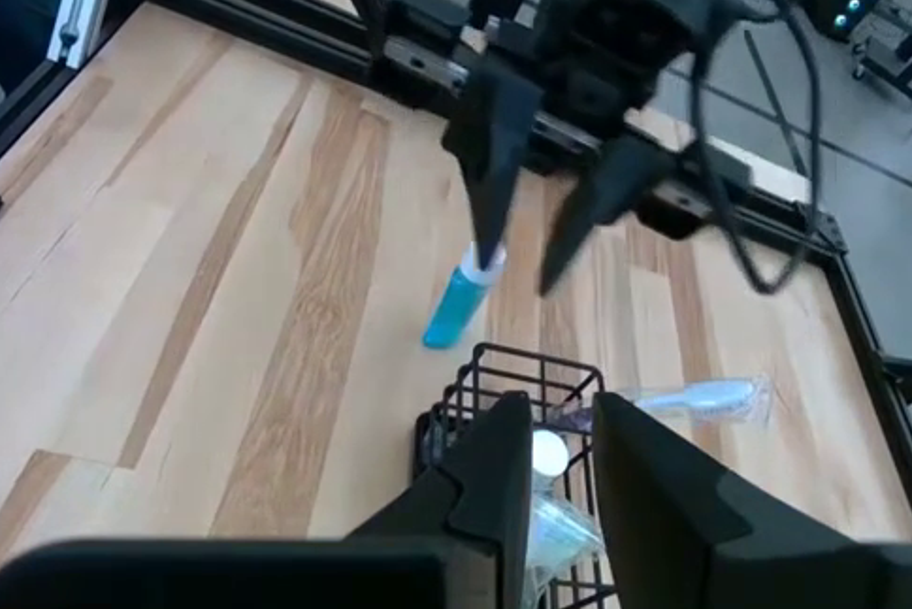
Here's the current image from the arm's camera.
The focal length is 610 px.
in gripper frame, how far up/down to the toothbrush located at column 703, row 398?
Move the gripper 8.2 centimetres down.

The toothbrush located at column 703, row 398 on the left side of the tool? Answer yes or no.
no

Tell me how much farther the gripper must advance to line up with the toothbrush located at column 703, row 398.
That'd be 15.6 centimetres.

